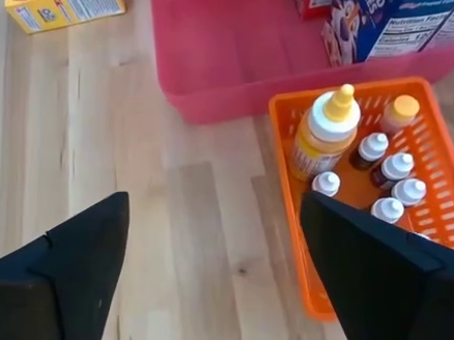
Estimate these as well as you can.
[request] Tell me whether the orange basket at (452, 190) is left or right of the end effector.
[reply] Right
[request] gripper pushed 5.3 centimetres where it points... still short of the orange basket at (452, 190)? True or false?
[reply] True
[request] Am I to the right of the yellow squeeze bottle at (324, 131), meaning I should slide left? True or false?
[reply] False
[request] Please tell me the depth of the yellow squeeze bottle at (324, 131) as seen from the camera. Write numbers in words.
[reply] Nineteen centimetres
